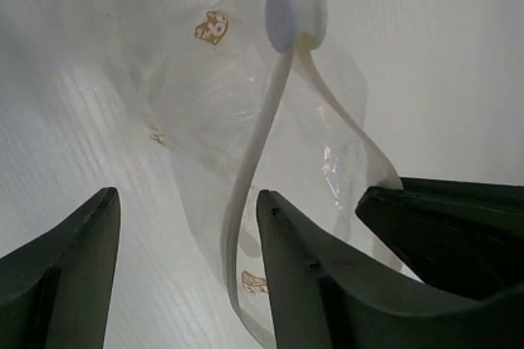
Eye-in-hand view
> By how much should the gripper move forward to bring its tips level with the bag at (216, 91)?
10.8 cm
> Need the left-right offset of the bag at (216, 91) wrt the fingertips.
1.1 cm right
